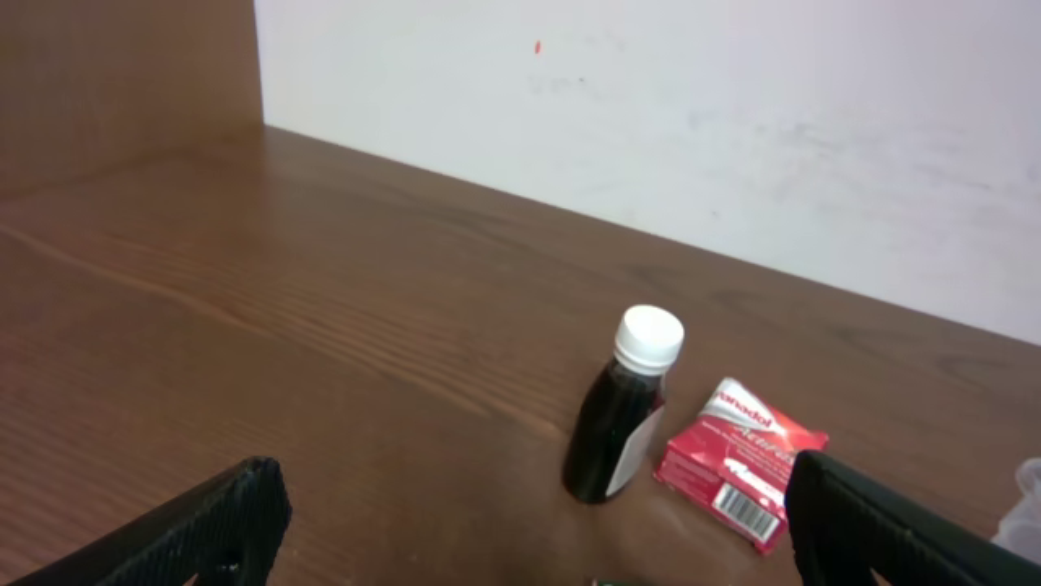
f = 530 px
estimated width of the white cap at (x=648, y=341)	2.9 cm
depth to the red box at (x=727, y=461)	28.7 cm
